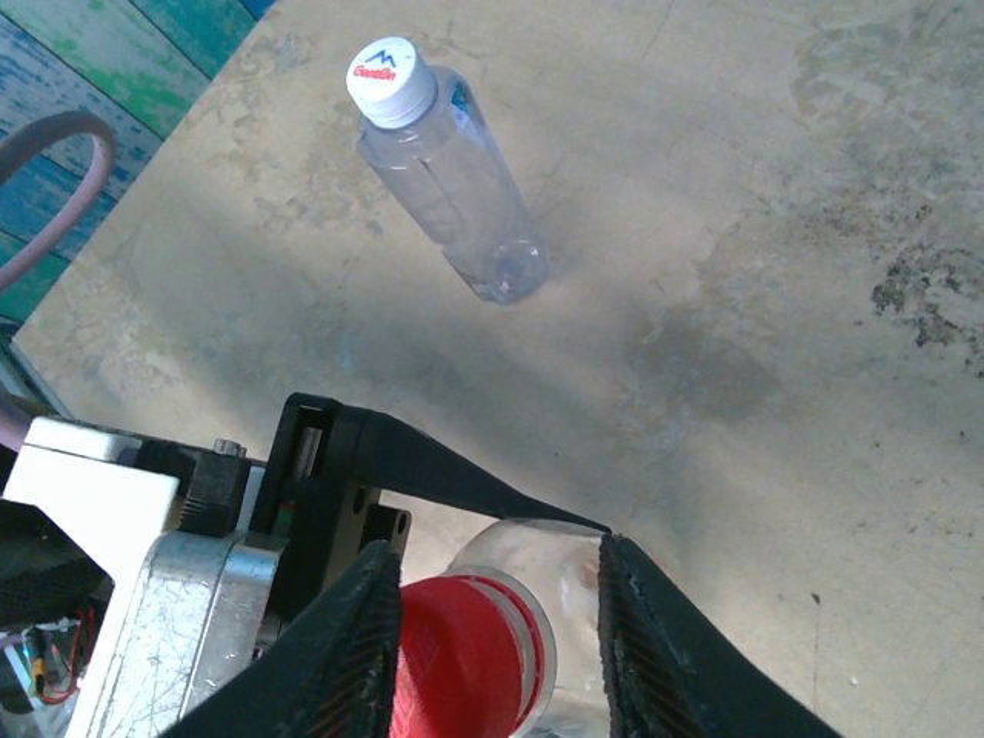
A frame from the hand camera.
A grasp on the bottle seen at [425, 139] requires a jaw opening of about 0.05 meters.
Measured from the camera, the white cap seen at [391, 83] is 0.23 meters away.
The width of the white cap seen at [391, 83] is 0.03 meters.
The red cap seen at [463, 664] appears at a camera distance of 0.10 meters.
